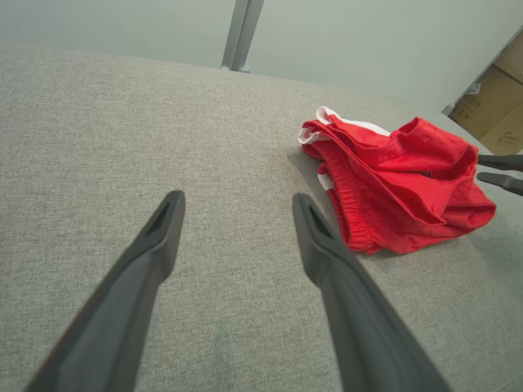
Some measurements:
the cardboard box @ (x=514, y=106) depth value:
0.965 metres
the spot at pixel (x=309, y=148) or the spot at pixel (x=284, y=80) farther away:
the spot at pixel (x=284, y=80)
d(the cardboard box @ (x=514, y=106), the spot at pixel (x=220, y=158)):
1.182 metres
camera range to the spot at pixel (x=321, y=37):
0.703 metres
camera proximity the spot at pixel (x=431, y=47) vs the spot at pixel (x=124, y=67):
the spot at pixel (x=124, y=67)
